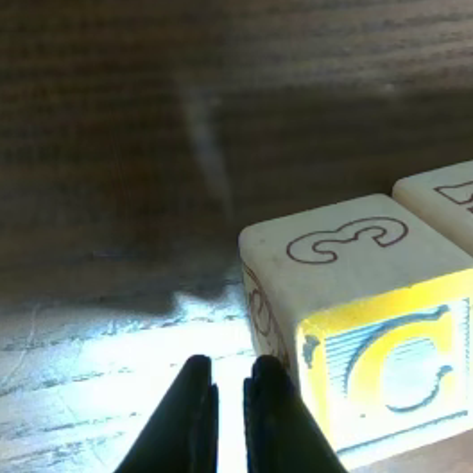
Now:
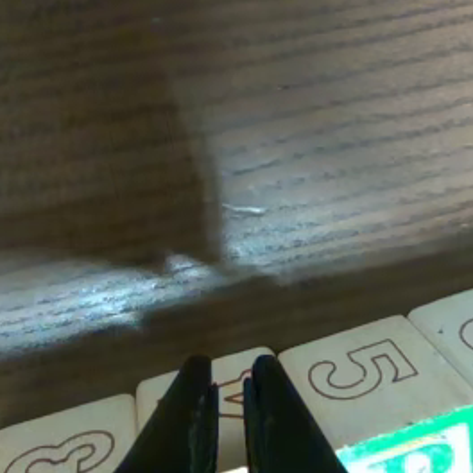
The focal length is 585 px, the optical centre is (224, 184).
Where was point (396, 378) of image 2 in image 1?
out of view
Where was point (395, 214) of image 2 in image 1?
out of view
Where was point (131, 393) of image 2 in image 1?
[387, 193]
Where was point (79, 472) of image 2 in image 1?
[382, 245]
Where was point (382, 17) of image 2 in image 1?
out of view
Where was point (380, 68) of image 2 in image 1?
out of view
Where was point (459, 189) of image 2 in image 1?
out of view
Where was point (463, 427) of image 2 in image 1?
out of view
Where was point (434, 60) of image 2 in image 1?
out of view
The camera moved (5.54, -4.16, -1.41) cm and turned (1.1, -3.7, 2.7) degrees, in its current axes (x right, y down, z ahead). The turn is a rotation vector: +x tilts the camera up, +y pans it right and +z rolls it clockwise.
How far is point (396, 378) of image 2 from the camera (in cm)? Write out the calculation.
In image 1: out of view, so can't triangulate
Estimated depth ~ 10.8 cm
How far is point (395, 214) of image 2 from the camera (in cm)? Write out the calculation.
In image 1: out of view, so can't triangulate
Estimated depth ~ 11.9 cm
